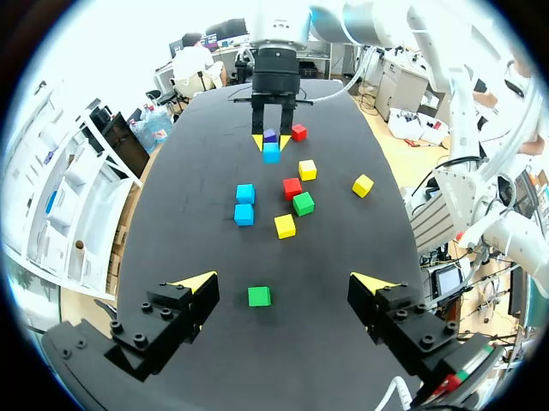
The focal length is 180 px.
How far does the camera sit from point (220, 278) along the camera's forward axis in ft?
0.98

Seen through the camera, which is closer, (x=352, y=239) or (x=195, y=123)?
(x=352, y=239)

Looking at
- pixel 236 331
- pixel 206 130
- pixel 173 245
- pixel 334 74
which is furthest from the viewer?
pixel 334 74

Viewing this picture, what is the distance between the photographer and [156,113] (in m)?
1.44

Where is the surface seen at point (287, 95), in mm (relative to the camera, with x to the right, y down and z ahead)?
(9, -187, 252)

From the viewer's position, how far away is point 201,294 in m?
0.08

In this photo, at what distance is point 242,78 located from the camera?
6.053 feet

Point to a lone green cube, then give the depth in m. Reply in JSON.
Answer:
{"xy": [260, 295], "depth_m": 0.257}

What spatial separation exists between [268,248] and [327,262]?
107 mm

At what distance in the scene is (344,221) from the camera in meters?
0.34

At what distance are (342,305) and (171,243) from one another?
360mm

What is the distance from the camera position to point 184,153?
459 mm

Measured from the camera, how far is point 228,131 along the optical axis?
1.610 ft

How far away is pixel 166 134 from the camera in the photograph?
1.68m

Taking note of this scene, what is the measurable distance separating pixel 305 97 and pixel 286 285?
61.9 centimetres

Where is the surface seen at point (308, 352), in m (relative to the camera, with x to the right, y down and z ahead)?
(0.043, 0.237, 0.228)

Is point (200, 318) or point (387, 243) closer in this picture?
point (200, 318)

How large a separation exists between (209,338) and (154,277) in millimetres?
174
